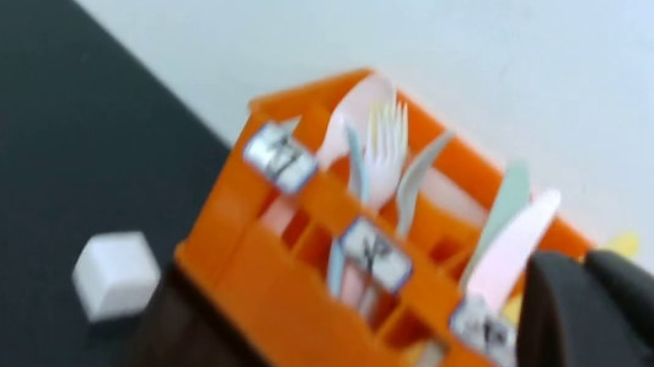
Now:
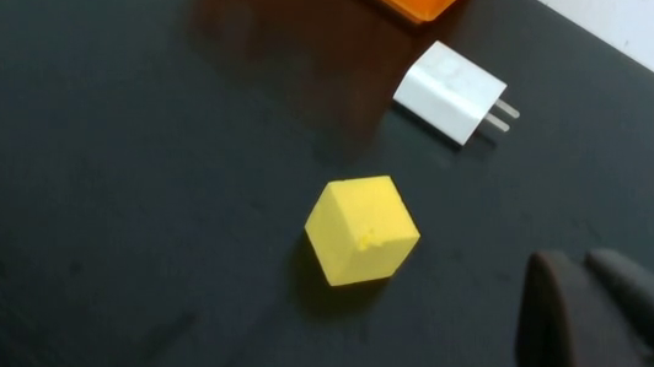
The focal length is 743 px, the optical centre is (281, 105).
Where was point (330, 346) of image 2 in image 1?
out of view
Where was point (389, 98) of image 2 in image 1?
out of view
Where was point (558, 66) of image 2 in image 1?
out of view
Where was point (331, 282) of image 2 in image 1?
out of view
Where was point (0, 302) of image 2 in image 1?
out of view
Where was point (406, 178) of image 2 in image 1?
out of view
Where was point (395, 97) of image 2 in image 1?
out of view
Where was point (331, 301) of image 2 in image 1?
out of view
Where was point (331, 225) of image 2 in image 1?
out of view
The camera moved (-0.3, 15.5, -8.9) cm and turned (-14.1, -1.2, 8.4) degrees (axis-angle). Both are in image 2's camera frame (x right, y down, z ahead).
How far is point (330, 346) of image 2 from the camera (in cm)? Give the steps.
Match in image 1: out of view, so can't triangulate
Estimated depth ≈ 32.7 cm
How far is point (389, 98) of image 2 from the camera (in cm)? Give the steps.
Match in image 1: out of view, so can't triangulate
Estimated depth ≈ 46.0 cm
